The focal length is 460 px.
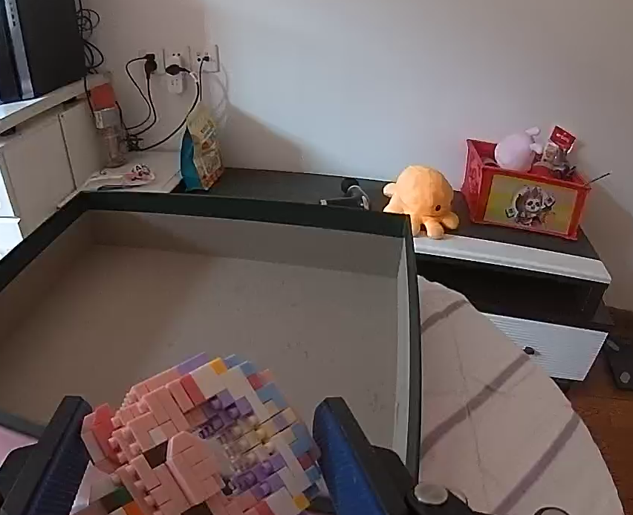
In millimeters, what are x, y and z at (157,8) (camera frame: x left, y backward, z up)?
(415, -1134, 736)

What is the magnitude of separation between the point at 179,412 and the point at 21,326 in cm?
25.2

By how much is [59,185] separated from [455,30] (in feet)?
3.78

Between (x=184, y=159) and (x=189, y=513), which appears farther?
(x=184, y=159)

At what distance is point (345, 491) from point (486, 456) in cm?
17.0

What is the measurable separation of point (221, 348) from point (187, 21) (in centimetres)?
117.5

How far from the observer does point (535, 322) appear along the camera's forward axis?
103.4 centimetres

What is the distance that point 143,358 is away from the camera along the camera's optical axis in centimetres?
26.6

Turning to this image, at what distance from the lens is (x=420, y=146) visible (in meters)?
1.27

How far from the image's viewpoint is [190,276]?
1.130ft

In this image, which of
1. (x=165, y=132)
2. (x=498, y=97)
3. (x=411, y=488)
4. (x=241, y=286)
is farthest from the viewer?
(x=165, y=132)

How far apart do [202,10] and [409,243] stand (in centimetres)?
112.5

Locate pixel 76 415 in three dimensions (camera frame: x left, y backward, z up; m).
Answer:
(0.053, -0.089, -0.036)

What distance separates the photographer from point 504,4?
1028mm

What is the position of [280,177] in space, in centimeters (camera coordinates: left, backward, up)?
(10.0, -131.7, 23.2)

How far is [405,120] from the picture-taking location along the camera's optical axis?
1.24 meters

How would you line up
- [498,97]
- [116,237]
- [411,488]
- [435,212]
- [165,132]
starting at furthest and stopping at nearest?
[165,132], [498,97], [435,212], [116,237], [411,488]

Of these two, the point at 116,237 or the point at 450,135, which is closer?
the point at 116,237

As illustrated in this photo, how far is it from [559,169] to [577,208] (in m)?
0.12

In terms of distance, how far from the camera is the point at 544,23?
1.03 metres

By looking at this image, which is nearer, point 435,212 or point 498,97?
point 435,212

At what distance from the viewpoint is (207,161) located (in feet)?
4.04

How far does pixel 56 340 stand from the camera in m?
0.27
